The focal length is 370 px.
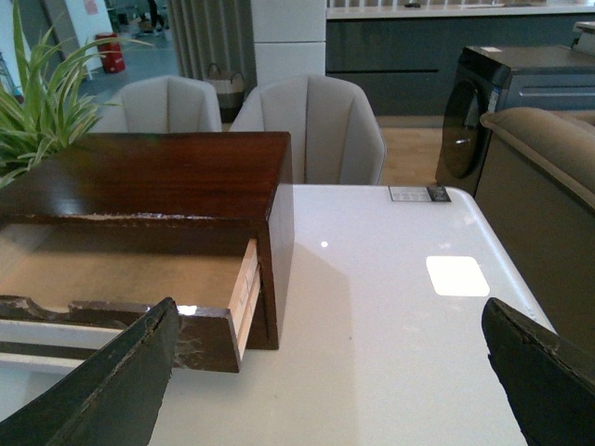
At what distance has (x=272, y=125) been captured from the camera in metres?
1.252

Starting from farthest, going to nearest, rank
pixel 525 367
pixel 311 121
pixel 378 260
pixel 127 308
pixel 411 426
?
1. pixel 311 121
2. pixel 378 260
3. pixel 411 426
4. pixel 127 308
5. pixel 525 367

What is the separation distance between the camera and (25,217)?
397 millimetres

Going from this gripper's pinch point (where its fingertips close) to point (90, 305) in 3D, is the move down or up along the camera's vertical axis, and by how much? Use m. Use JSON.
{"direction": "down", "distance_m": 0.043}

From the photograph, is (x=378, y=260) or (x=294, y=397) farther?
(x=378, y=260)

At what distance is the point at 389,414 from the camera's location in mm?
432

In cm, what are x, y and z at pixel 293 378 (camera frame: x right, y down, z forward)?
(-0.6, 19.3, 47.1)

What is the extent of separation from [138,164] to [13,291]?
209mm

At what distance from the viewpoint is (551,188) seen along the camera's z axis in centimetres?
130.6

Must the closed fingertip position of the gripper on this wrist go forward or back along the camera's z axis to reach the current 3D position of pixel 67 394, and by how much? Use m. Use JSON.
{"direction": "back", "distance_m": 0.035}

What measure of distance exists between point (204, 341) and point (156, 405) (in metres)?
0.235

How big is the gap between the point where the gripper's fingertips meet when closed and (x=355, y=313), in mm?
486

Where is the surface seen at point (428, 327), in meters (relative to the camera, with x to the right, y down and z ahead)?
(0.192, 0.148, 0.544)

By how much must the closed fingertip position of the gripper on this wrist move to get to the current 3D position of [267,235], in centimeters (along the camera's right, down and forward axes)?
(-3.9, -1.4, 28.6)

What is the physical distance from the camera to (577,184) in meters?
1.132

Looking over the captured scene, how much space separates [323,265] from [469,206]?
39.5 centimetres

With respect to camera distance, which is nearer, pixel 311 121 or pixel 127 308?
pixel 127 308

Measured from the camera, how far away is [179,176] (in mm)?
465

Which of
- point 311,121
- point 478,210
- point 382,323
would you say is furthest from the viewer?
point 311,121

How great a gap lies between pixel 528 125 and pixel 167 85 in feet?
4.499

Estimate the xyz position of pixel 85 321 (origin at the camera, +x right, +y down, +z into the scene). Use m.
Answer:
(-0.184, 0.082, 0.317)

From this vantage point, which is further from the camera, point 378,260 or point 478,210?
point 478,210

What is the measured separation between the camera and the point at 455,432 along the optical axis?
41.3cm

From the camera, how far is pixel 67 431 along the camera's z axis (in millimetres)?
59

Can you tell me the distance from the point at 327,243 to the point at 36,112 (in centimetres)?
58.6

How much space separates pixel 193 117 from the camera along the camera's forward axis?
1.194 meters

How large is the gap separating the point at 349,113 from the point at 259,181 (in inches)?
31.87
